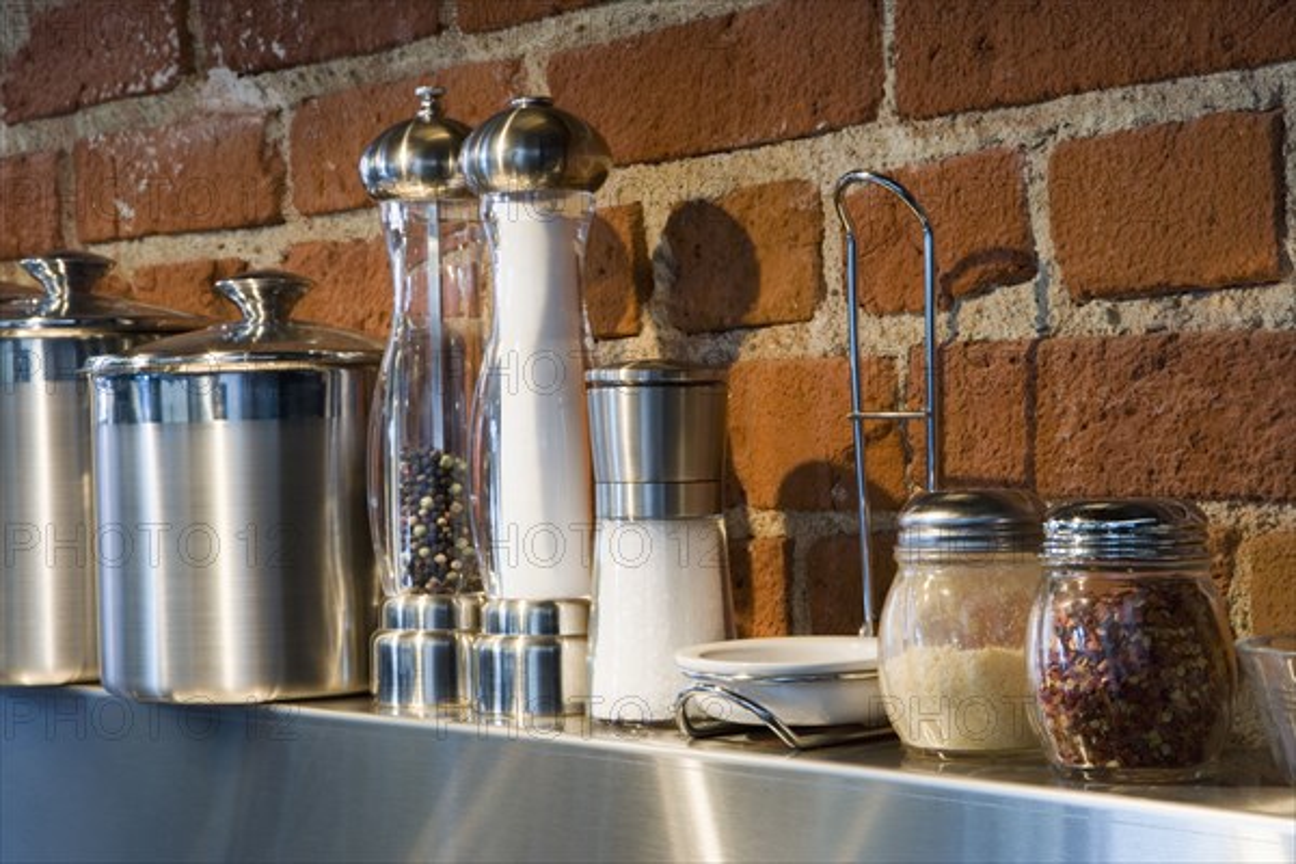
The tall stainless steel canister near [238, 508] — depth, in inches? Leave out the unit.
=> 54.7
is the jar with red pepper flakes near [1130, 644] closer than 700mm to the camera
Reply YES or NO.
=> NO.
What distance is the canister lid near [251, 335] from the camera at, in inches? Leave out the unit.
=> 55.7
